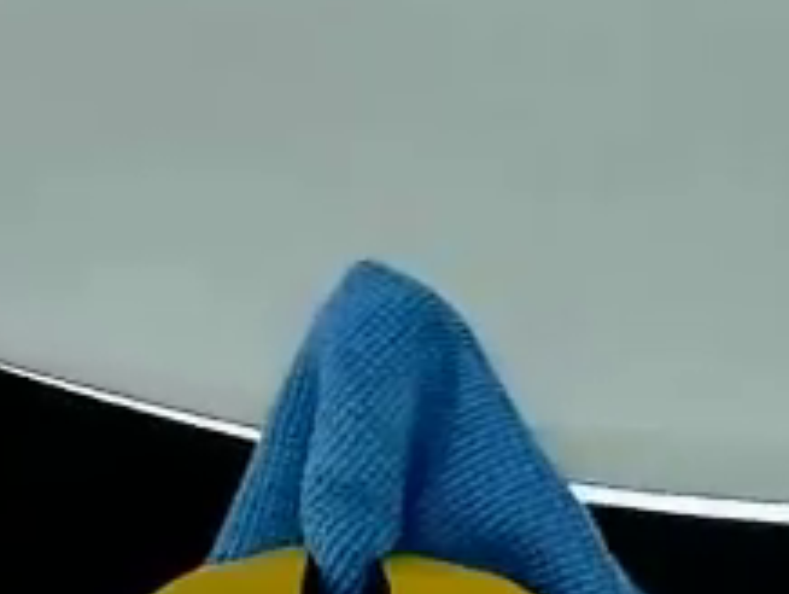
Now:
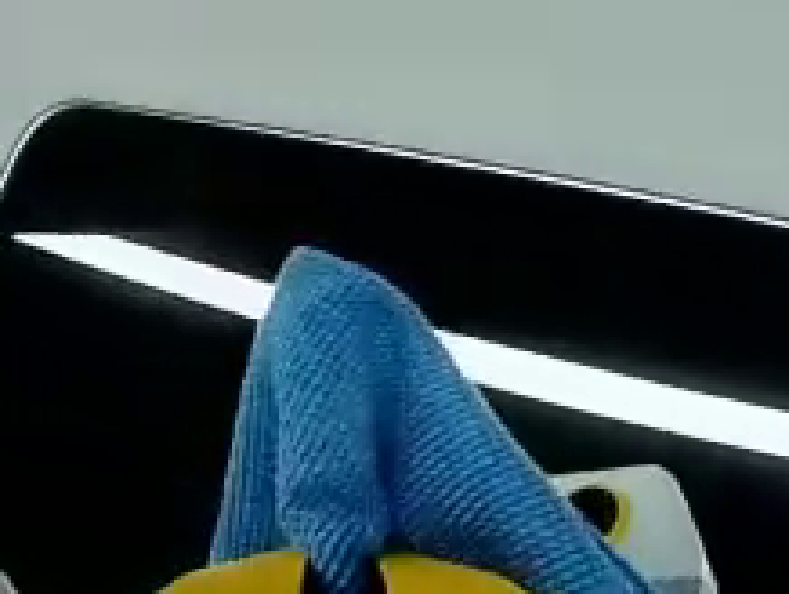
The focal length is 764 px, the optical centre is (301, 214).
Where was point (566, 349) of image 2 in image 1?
out of view
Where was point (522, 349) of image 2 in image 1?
out of view
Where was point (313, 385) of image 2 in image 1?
moved
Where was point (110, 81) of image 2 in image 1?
out of view
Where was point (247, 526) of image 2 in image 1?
on the gripper
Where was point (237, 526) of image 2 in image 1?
on the gripper
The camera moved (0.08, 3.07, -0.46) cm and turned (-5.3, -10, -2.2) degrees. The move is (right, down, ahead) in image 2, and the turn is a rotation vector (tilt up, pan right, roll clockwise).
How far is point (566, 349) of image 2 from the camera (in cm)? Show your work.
In image 1: out of view, so can't triangulate
Estimated depth ≈ 13.0 cm
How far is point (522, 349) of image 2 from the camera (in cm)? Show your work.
In image 1: out of view, so can't triangulate
Estimated depth ≈ 13.3 cm
